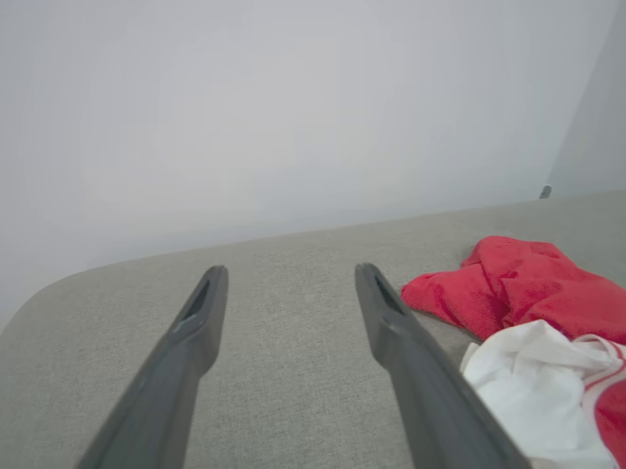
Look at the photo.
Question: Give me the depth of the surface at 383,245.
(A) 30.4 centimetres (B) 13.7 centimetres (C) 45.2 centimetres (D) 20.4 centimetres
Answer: C

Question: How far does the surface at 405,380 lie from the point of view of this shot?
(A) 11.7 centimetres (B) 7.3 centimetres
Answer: B

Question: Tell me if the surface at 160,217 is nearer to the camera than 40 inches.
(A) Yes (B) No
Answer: A

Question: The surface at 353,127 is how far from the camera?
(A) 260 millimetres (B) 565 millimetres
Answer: B

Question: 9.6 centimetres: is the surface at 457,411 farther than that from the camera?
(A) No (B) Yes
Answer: A

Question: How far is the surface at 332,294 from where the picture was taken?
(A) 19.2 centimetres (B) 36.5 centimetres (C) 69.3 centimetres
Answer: B

